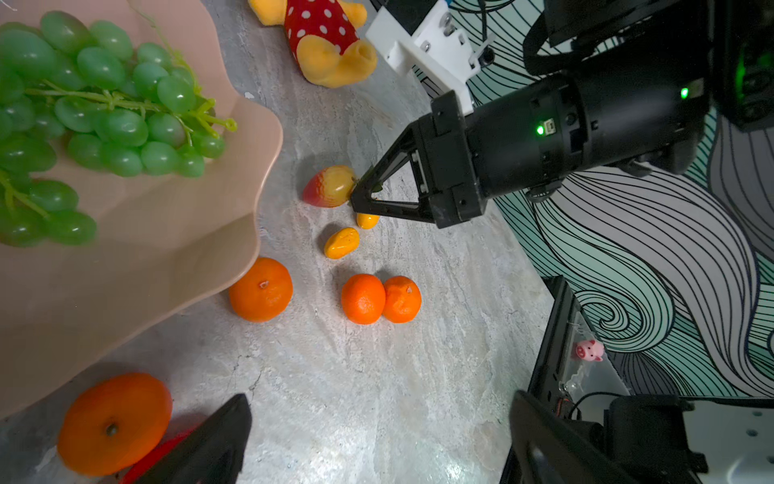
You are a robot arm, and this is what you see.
If the strawberry at (329, 186) were picked up and set down at the tangerine, which way would it have moved across the image: left or right?
Answer:
left
Is the strawberry at (329, 186) too wide to fit between gripper fingers opened all the way to 2 centimeters? (Y/N)
Answer:
Y
in the image, relative to the strawberry at (329, 186), is the pink scalloped bowl at (167, 251) left or right?
Answer:
left
